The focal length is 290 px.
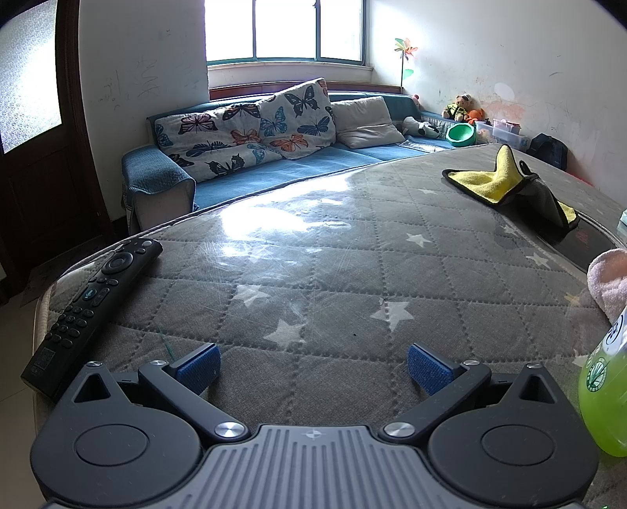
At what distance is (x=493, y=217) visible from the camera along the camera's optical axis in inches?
11.92

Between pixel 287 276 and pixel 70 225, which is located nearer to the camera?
pixel 287 276

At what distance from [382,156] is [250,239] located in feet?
5.309

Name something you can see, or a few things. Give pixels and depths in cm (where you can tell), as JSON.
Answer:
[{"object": "green bottle", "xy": [604, 396]}, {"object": "tabletop", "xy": [333, 251], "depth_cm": 23.8}, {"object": "black remote", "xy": [92, 305], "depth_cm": 15.7}]

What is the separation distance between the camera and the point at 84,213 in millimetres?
1341

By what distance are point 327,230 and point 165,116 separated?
5.059ft

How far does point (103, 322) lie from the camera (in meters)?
0.159

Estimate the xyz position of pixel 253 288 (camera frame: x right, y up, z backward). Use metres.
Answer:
(-0.043, -0.009, -0.200)

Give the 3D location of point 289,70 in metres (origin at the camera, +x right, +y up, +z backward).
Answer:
(-0.236, 1.846, -2.134)

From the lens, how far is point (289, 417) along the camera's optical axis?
0.418 ft

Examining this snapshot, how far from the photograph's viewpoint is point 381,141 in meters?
1.854

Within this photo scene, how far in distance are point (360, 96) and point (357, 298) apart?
234.8 cm

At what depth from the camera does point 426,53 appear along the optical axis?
6.708 ft

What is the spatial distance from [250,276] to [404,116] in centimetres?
261.0

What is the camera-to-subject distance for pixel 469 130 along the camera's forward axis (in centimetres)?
190.2

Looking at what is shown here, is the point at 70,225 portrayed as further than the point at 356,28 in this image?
No

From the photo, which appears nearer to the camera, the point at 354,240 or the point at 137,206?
the point at 354,240

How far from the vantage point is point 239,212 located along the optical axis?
29.7 cm
